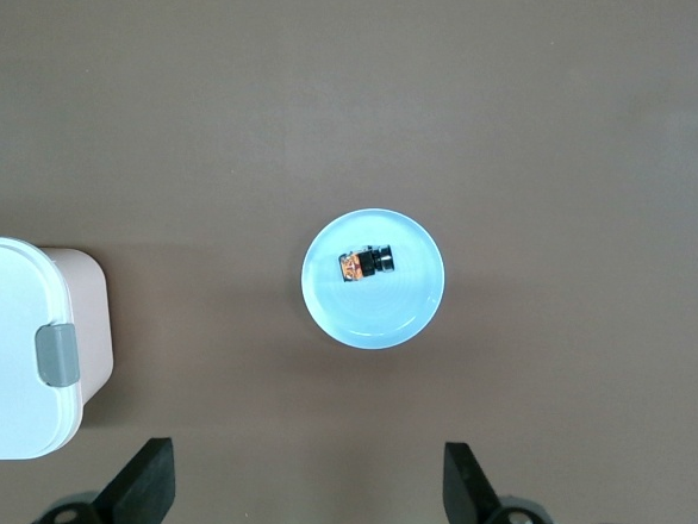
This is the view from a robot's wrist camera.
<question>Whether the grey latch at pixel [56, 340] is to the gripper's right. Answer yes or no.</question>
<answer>No</answer>
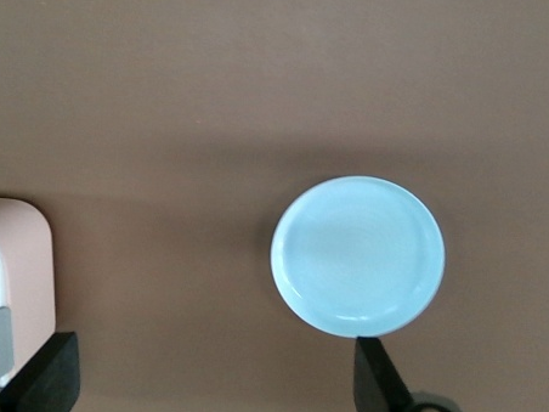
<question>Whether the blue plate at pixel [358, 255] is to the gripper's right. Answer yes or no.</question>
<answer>Yes</answer>
